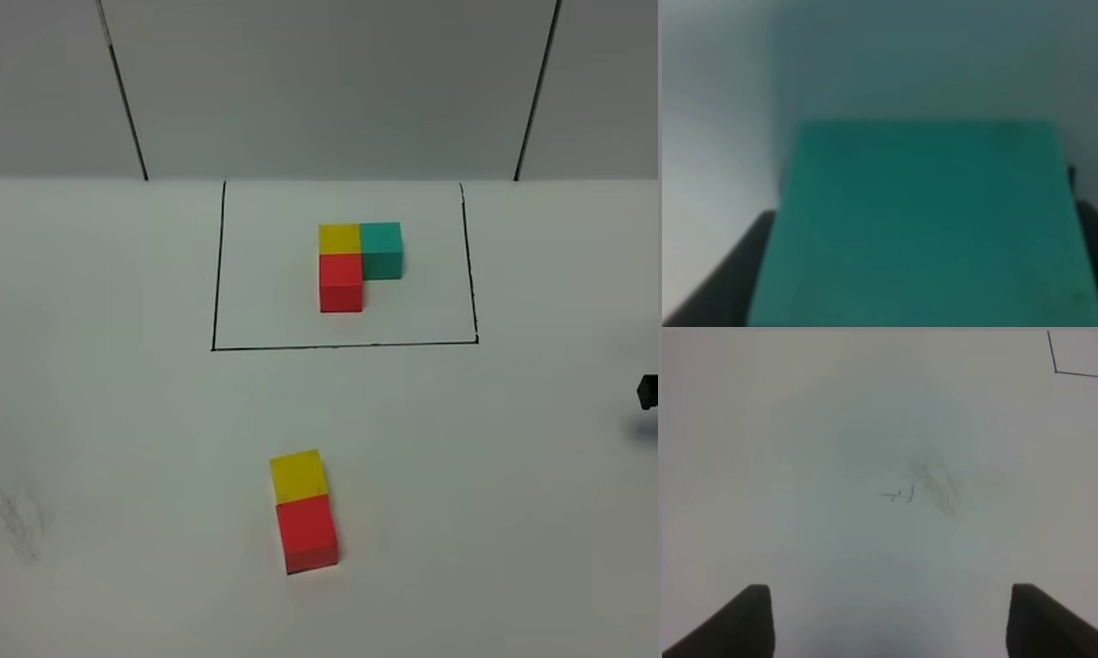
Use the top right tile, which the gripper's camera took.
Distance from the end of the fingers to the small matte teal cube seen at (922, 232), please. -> Approximately 2.3 cm.
